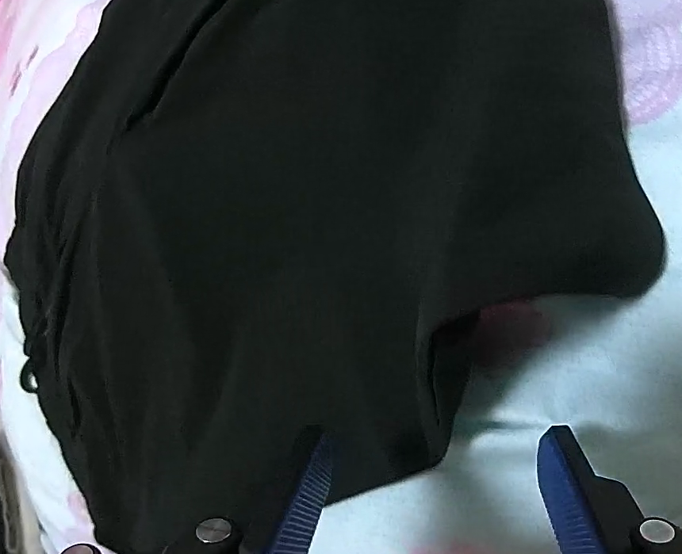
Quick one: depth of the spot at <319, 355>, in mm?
178 mm.
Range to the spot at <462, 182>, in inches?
5.7 in.
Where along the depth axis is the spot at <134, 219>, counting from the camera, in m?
0.266 m.
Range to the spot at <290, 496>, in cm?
9.2 cm.
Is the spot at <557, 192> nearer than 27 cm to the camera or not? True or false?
True.
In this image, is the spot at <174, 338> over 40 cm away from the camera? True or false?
False.
